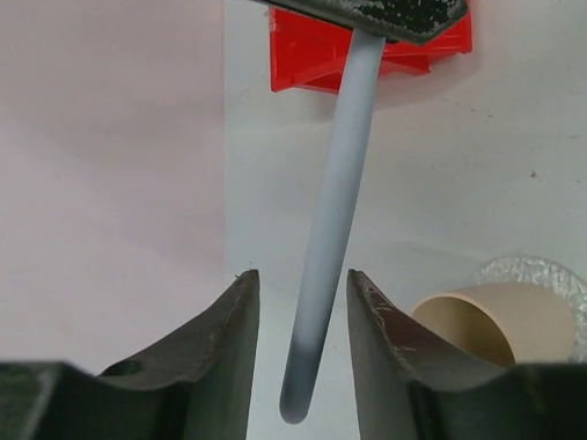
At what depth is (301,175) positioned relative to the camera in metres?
0.529

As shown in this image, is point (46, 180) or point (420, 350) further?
point (46, 180)

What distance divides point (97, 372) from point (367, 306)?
6.5 centimetres

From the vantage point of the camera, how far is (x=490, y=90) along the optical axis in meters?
0.341

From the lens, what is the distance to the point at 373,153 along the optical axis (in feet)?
1.441

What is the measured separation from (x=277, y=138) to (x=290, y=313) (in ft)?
0.714

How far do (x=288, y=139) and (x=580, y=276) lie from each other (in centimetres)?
34.4

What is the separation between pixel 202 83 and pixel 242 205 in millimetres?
181

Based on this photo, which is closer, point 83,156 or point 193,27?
point 83,156

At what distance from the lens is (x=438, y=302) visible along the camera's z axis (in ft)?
0.921

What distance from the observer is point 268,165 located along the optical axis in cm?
58.1

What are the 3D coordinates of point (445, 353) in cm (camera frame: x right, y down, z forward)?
(2.5, 2.2, 7.5)

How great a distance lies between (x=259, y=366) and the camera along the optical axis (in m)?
0.627

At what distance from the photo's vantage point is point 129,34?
573 millimetres

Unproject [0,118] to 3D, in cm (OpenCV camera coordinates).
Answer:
(-32.3, -11.2, 50.2)

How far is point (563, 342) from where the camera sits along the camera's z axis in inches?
10.65

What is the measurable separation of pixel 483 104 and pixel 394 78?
0.096m

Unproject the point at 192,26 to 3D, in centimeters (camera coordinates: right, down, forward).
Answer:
(-13.9, -26.8, 62.1)

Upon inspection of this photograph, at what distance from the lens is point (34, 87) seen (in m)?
0.518

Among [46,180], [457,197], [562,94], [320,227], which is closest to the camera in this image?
[320,227]

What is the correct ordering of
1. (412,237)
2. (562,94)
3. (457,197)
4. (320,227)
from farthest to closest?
1. (412,237)
2. (457,197)
3. (562,94)
4. (320,227)

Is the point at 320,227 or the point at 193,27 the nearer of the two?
the point at 320,227

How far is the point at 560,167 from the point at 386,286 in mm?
255
